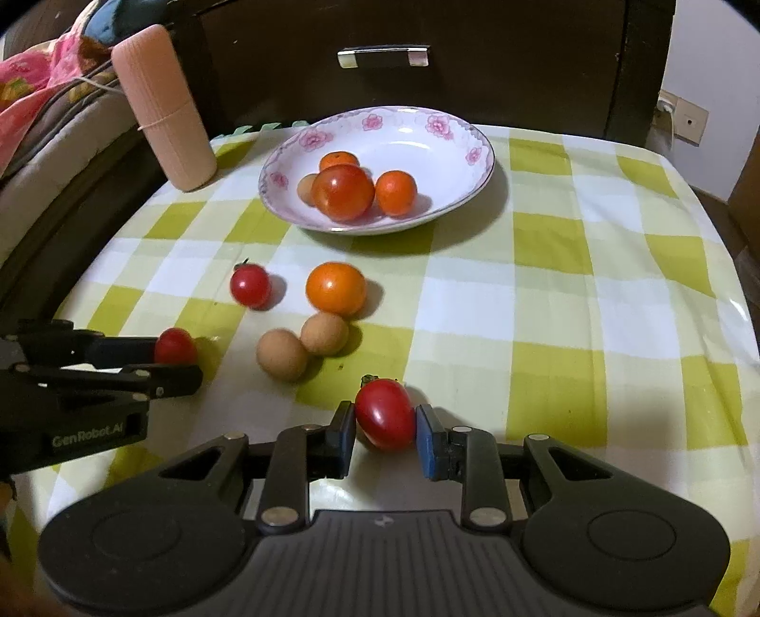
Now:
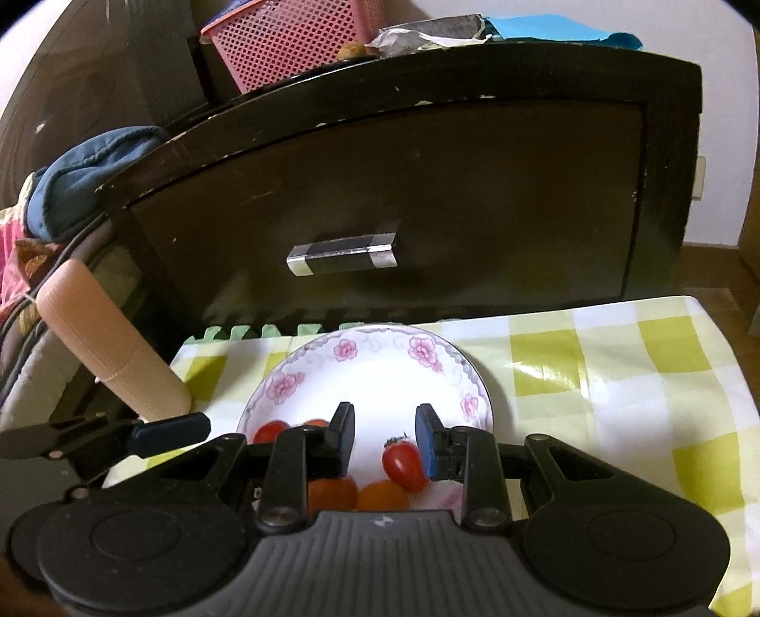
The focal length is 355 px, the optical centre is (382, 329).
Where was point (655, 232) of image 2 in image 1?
[633, 88]
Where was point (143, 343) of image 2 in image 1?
[193, 103]
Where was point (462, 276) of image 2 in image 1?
[476, 88]
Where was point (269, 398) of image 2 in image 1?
[301, 145]
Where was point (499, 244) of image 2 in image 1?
[509, 67]
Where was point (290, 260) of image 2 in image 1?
[341, 53]
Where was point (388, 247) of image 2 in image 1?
[424, 49]
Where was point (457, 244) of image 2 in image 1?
[476, 61]
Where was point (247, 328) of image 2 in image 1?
[278, 124]
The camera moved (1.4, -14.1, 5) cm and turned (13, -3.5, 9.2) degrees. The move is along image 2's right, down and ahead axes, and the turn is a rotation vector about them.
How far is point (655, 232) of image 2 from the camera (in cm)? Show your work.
Same point in image 1: (633, 88)
Lens distortion: too large to triangulate
Depth by eye ≈ 19.8 cm
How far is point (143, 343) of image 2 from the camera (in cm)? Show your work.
Same point in image 1: (193, 103)
Lens distortion: too large to triangulate
Depth by eye ≈ 26.4 cm
